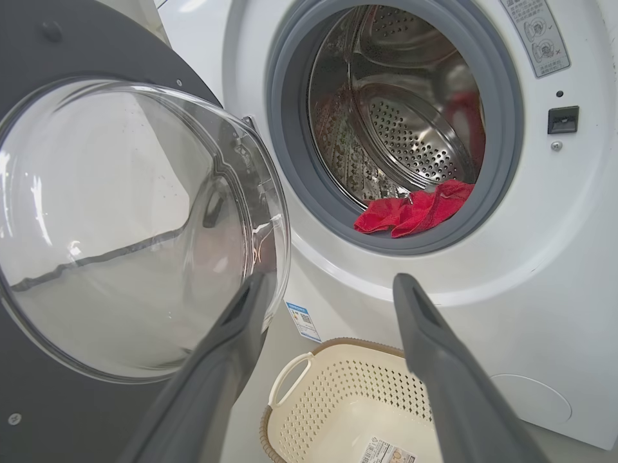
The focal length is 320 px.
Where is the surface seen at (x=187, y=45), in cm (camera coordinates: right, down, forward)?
(-17.5, -26.8, 45.1)

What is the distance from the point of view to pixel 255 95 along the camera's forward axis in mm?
455

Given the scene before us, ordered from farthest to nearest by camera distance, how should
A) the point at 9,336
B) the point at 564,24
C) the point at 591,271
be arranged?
the point at 591,271 > the point at 564,24 > the point at 9,336

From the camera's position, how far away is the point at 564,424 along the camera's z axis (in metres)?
0.394

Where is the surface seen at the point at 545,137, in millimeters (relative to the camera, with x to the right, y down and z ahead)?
(210, -84, 267)

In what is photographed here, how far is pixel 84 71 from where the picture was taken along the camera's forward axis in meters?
0.256

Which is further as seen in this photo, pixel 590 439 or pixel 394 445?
pixel 394 445

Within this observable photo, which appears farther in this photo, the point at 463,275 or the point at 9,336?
the point at 463,275

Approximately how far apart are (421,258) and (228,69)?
1.243 ft

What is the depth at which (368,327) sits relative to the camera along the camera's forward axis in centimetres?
55.6

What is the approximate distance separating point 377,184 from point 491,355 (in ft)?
1.343

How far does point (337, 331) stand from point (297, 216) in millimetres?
255

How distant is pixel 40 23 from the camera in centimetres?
23.3

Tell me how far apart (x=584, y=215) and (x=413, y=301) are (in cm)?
28.5

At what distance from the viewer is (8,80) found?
209mm

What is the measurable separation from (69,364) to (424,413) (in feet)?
1.597

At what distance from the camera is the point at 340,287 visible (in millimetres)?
539

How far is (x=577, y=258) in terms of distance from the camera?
0.282m

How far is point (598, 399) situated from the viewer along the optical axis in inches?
13.50

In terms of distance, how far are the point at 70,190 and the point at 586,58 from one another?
393 mm

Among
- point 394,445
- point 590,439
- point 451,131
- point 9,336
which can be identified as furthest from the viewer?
point 451,131

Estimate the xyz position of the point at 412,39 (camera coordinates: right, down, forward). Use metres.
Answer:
(0.188, -0.350, 0.559)

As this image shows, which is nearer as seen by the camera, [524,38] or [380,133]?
[524,38]
